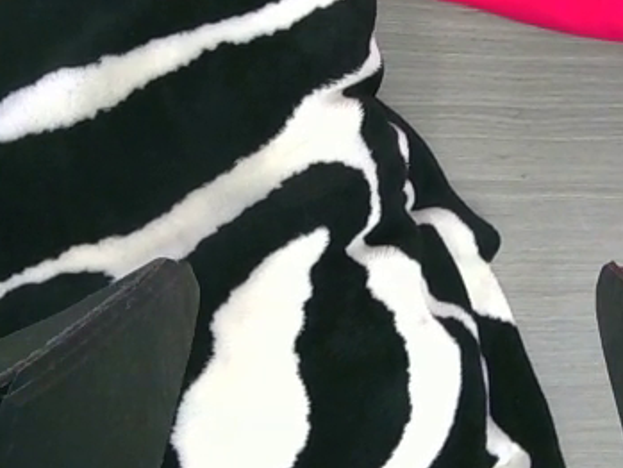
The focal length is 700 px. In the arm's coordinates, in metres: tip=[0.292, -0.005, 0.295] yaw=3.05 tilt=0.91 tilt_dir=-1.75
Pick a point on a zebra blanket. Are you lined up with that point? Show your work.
Zebra blanket: at (109, 63)
Going straight down, the gripper lands at: (355, 244)
Offset right in the picture ≈ -0.088 m
Offset up in the picture ≈ 0.065 m
Picture right, in the arm's axes = (cos(yaw), sin(yaw)) = (cos(3.05), sin(3.05)) = (-0.996, 0.091)
Picture up, in the arm's axes = (-sin(yaw), cos(yaw)) = (-0.091, -0.996)
Move = offset right × picture right + offset up × picture up = -0.088 × (-0.996, 0.091) + 0.065 × (-0.091, -0.996) = (0.082, -0.073) m
New position = tip + move = (0.292, -0.005) + (0.082, -0.073) = (0.374, -0.078) m
Distance to move = √(0.082² + (-0.073)²) = 0.110 m
Lined up (within 0.02 m)? 0.110 ≥ 0.02, so no
